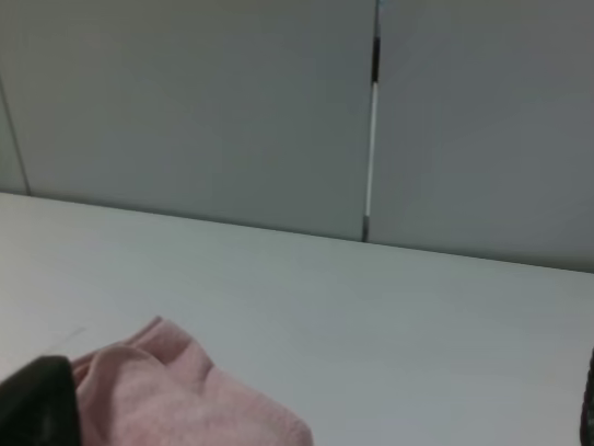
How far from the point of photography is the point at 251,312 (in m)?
0.618

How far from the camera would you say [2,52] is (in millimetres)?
707

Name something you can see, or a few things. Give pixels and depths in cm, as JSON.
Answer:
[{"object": "plain white table", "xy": [431, 326], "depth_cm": 60.1}, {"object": "pale grey panelled wall", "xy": [181, 94], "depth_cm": 67.9}]

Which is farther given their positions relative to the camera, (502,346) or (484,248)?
(484,248)

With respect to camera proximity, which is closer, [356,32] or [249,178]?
[356,32]

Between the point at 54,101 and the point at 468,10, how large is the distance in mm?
437

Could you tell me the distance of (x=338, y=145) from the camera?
66.4 centimetres

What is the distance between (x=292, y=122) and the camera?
66.4cm

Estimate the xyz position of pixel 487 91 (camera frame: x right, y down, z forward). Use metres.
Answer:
(0.170, -0.117, 0.596)

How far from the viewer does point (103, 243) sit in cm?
71.4

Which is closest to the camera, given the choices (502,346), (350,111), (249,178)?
(502,346)

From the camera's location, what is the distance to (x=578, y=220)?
2.112 feet

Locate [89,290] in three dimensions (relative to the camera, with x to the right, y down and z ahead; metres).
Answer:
(-0.199, 0.065, 0.646)

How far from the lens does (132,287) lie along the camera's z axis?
0.649 metres

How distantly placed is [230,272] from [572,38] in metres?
0.377

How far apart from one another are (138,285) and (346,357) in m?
0.221

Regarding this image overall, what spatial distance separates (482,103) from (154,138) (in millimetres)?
340

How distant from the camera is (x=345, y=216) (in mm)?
710
